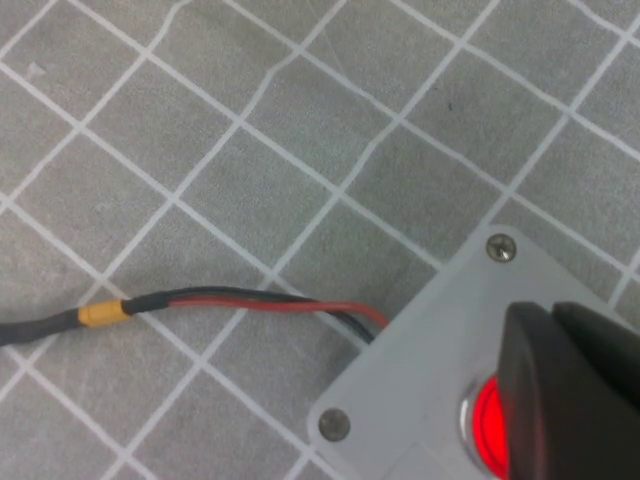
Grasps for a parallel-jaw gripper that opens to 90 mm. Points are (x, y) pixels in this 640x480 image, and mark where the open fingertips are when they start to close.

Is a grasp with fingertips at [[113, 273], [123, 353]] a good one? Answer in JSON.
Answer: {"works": true}

